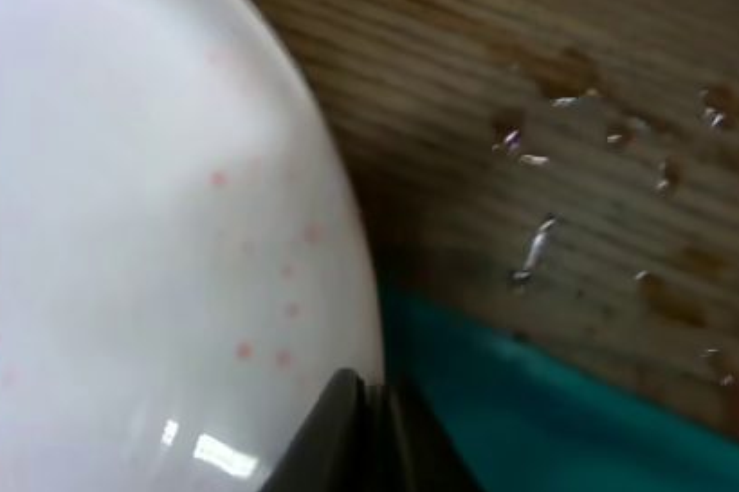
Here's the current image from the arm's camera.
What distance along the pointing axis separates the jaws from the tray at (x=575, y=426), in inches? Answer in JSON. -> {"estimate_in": 0.7}
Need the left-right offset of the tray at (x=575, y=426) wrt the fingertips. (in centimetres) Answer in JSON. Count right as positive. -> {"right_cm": 4.2}
